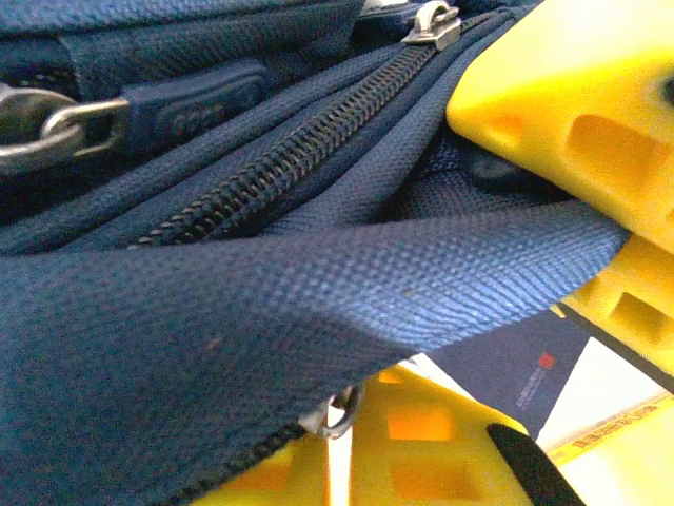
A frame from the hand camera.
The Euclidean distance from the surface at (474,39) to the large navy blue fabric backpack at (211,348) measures 0.082 m.
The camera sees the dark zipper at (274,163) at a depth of 0.061 m.
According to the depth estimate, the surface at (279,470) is 0.055 m from the camera.
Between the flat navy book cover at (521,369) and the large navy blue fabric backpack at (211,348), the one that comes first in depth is the large navy blue fabric backpack.
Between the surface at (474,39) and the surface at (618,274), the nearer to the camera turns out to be the surface at (618,274).
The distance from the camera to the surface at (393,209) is 0.068 m.
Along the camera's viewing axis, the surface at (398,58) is 0.079 m out.
